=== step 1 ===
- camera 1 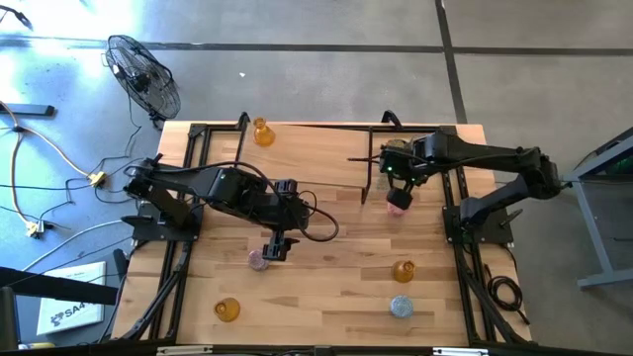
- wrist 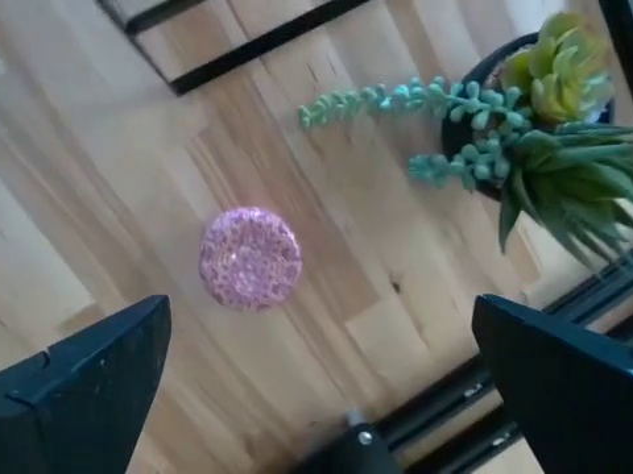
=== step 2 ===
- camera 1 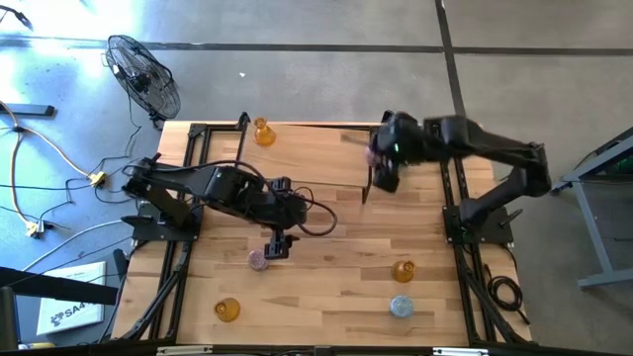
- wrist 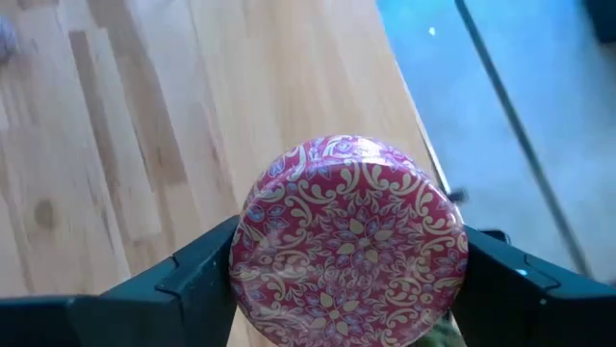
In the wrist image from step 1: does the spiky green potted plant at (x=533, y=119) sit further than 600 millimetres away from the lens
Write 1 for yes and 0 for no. 0
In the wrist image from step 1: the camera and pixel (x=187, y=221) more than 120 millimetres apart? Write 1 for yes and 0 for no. 1
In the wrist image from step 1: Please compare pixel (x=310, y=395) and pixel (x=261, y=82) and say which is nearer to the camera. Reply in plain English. It looks like pixel (x=261, y=82) is nearer.
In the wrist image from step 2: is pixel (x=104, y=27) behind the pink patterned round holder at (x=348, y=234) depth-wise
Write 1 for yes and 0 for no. 1
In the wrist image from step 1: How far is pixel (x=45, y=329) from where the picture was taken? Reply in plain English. Estimated at 271 millimetres.
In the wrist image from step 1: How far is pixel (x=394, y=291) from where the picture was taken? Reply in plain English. Its depth is about 322 millimetres.
